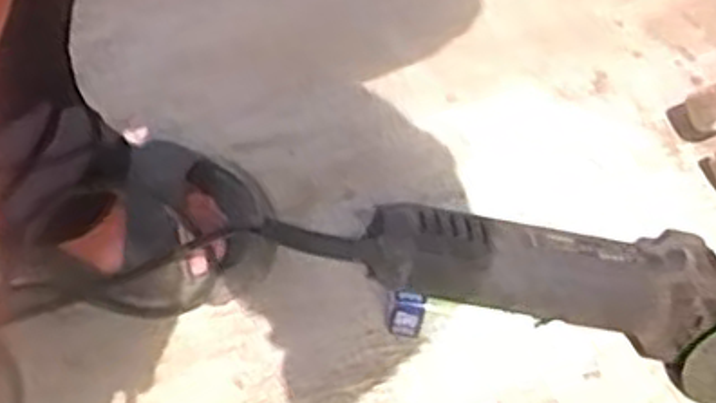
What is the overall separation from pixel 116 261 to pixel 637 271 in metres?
0.34

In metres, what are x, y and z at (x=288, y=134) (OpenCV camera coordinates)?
(-0.054, -0.052, 0.817)

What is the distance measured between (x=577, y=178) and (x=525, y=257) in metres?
0.18

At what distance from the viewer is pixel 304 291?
74.6 centimetres

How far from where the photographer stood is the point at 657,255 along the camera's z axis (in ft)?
2.27

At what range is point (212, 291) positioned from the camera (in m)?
0.72

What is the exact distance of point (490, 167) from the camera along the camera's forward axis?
32.32 inches

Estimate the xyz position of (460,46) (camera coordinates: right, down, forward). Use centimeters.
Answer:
(8.4, -12.8, 87.2)

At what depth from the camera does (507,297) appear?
25.90 inches

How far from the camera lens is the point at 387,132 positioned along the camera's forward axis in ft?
2.71

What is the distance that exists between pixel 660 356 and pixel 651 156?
18.9cm

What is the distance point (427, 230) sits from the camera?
0.65m

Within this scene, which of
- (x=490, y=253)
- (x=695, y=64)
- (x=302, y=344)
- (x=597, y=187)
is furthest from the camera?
(x=695, y=64)

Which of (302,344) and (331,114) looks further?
(331,114)

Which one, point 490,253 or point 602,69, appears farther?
point 602,69

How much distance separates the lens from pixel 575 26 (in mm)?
890

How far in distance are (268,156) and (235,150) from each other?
2.5cm

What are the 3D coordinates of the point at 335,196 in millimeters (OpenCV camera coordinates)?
(-17, -4, 790)

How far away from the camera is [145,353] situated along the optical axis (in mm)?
721

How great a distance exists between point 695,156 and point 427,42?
0.23 m

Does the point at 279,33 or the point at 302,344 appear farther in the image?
the point at 279,33

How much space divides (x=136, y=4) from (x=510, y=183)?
1.152ft

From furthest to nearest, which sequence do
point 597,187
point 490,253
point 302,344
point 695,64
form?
1. point 695,64
2. point 597,187
3. point 302,344
4. point 490,253
